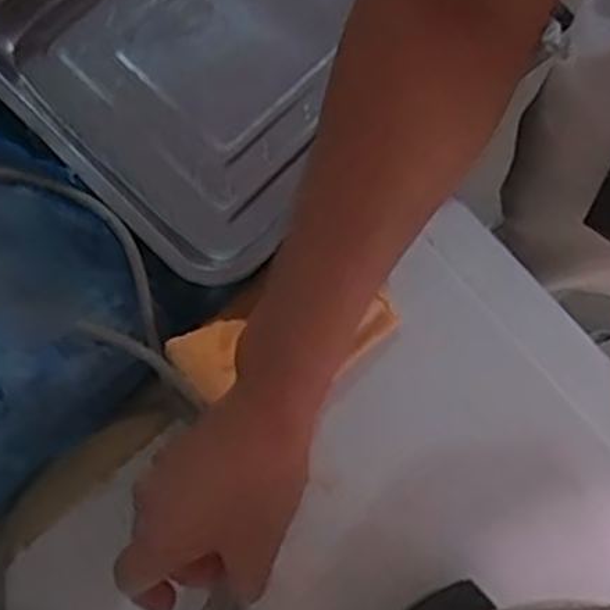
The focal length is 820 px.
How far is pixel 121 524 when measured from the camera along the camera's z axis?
0.59 meters

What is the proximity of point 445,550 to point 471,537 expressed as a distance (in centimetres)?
2.0

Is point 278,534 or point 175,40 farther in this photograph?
point 175,40

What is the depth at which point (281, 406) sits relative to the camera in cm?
45.5

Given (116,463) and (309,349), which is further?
(116,463)

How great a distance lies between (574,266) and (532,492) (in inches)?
8.84

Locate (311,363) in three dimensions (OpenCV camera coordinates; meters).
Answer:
(0.004, 0.030, 0.453)

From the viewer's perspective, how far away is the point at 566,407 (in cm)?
58.7

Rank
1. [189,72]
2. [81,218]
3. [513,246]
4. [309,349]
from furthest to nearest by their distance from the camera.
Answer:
[513,246]
[189,72]
[81,218]
[309,349]

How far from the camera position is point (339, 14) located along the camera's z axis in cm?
62.0

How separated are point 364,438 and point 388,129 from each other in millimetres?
241

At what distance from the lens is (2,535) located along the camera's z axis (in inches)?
23.02

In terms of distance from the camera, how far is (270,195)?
60.4cm

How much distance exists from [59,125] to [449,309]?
317mm

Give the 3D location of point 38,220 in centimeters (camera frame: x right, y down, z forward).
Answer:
(-17.7, -5.7, 54.9)

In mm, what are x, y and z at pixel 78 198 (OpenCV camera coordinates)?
(-156, -75, 567)

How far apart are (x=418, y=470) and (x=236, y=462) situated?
17.1cm

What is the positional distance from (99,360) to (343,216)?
0.19 metres

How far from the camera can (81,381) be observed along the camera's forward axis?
20.39 inches

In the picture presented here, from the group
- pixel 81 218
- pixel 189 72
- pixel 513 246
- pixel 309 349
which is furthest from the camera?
pixel 513 246

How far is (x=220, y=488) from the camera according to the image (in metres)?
0.46

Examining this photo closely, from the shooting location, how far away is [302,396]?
45.6 cm

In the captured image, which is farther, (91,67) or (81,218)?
(91,67)
